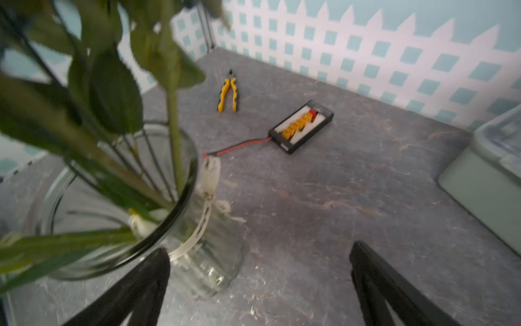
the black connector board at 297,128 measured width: 7.2 cm
